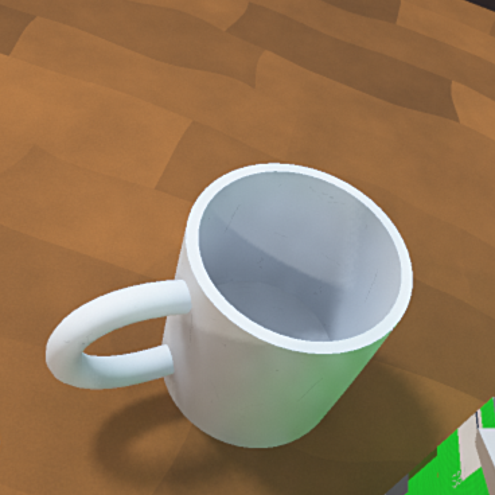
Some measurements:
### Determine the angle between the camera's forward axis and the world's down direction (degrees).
40

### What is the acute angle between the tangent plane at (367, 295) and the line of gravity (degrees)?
1

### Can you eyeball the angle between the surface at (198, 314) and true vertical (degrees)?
1

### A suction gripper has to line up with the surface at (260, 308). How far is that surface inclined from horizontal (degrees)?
0

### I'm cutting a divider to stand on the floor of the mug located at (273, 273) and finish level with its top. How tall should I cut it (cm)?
6

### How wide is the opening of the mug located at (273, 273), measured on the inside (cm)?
6

